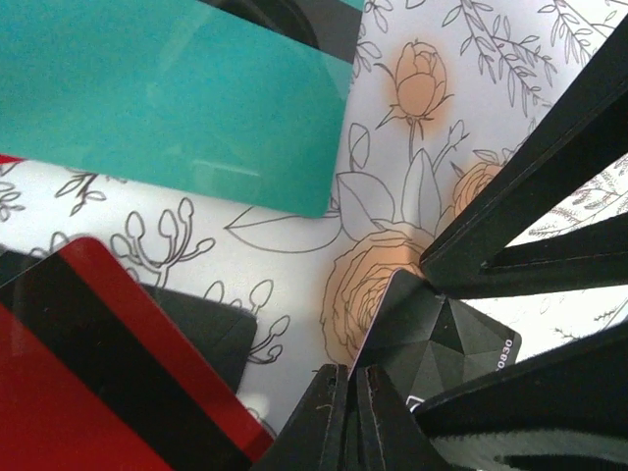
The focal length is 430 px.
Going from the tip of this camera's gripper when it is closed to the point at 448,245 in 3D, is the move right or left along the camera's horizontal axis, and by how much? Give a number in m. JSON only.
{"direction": "right", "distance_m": 0.022}

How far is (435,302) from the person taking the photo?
0.109m

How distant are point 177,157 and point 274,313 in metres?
0.037

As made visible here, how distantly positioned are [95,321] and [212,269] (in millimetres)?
22

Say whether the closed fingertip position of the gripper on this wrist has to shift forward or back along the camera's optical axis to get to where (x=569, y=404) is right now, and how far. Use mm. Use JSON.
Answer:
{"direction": "back", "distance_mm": 46}

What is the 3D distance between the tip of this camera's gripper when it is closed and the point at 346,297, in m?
0.020

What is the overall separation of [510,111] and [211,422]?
0.111m

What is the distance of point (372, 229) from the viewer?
0.330 feet

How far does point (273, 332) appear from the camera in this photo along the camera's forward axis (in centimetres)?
9.1

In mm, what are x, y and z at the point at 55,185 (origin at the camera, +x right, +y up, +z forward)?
(-43, 8, 74)

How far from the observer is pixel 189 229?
0.083 m

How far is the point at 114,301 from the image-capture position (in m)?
0.078

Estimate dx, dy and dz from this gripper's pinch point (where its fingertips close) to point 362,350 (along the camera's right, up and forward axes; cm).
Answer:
(0.2, 0.7, 0.6)

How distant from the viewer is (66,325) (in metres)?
0.075

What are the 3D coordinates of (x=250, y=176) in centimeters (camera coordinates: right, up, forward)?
(-1.2, 1.2, 8.6)

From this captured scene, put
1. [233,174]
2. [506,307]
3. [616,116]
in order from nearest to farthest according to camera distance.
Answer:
[616,116]
[233,174]
[506,307]

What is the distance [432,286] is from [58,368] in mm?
81

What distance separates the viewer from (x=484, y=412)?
0.062m

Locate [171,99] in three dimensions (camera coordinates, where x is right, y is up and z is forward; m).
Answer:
(-0.026, 0.025, 0.080)

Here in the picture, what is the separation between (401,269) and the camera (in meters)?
0.104

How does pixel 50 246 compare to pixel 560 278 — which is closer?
pixel 50 246

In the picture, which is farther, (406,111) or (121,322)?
(406,111)

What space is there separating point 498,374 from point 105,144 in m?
0.075

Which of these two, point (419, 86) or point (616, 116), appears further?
point (419, 86)

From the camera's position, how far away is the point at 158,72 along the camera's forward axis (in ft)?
0.258

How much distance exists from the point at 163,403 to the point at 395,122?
0.258 ft

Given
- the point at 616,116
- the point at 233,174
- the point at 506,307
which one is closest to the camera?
the point at 616,116
